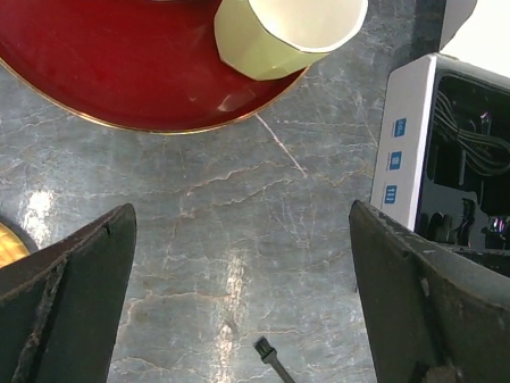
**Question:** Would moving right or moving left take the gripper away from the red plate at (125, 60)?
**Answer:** Right

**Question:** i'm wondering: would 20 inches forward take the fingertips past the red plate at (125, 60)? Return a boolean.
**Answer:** True

